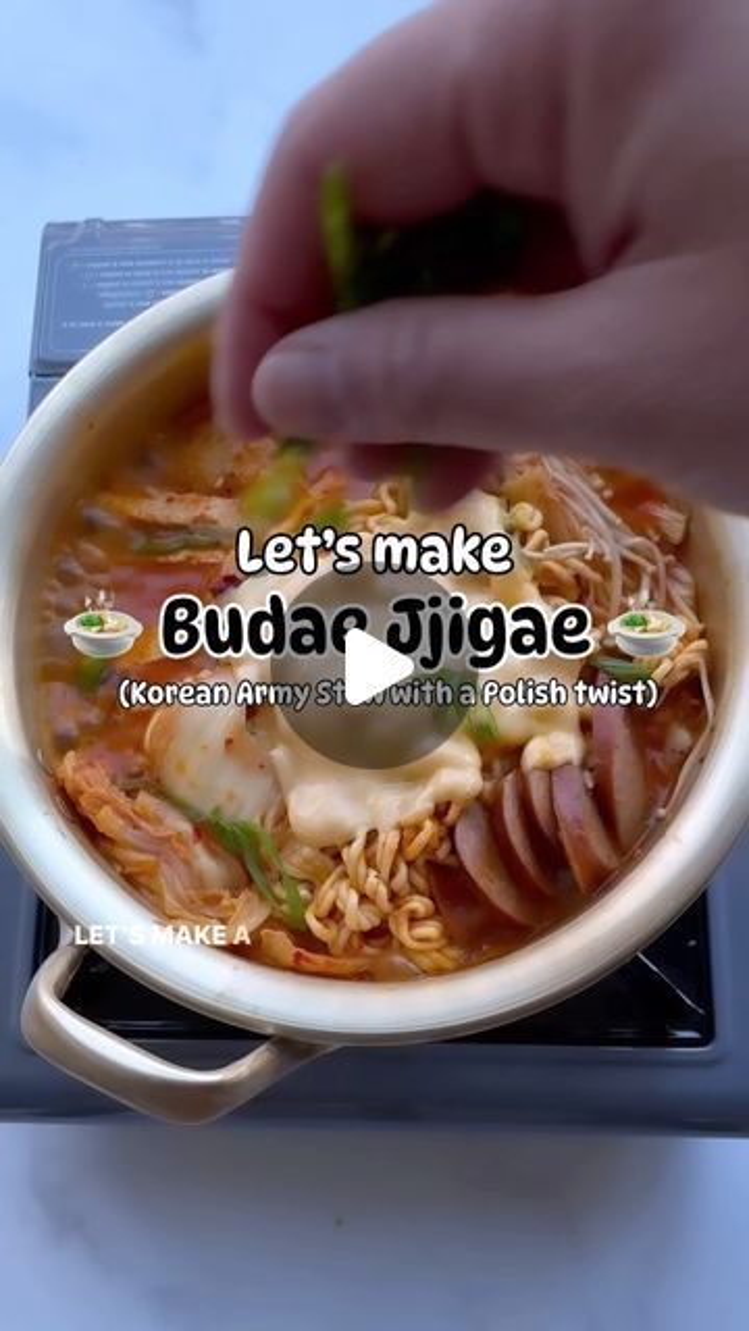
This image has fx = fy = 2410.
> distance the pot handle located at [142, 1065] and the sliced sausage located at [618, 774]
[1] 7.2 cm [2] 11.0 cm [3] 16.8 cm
[3]
